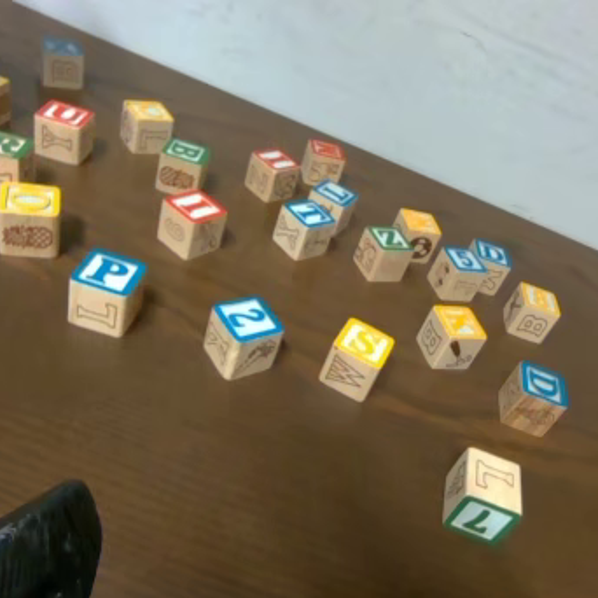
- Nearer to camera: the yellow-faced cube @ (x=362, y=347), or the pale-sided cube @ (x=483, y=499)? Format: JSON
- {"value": "pale-sided cube"}
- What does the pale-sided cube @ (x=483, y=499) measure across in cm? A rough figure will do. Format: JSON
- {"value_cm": 4}
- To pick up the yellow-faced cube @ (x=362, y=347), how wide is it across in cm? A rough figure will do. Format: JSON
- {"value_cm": 3}
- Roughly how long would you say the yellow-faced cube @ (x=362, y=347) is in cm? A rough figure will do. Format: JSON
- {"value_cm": 4}
